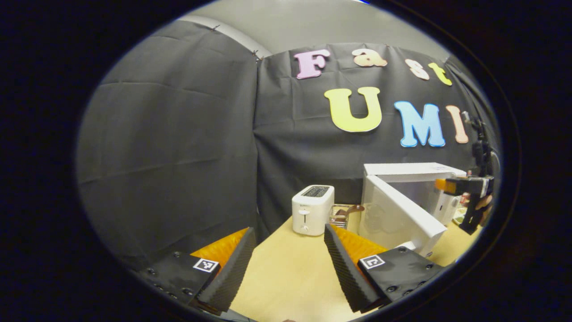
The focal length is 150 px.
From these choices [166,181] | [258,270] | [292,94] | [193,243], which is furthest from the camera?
[292,94]

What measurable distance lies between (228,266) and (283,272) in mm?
372

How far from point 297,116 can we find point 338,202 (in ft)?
2.180

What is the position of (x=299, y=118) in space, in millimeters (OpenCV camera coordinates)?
(81, -323, 857)

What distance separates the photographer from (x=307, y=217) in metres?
0.489

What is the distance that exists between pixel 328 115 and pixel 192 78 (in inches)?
32.27

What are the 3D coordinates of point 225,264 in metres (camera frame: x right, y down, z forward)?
(-0.041, 0.077, 0.067)

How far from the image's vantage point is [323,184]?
83.2 cm

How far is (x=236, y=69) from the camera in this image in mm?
777

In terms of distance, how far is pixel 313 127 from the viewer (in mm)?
823

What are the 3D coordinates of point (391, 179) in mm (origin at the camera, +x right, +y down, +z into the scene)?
(339, 57, 369)

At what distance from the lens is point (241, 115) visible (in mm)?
840

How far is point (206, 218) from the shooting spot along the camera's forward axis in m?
0.568

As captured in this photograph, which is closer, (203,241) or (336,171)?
(203,241)

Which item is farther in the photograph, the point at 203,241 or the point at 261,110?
the point at 261,110

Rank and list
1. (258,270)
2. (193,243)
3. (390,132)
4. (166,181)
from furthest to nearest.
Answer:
(390,132)
(193,243)
(166,181)
(258,270)

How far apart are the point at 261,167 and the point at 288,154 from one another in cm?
22.4

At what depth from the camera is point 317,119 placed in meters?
0.813

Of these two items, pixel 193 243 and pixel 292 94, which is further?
pixel 292 94

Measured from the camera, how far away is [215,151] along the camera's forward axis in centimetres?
65.8

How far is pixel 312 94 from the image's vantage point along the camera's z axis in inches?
32.70

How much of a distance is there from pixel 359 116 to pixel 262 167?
0.735 meters

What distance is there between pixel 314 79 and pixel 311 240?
3.514 ft
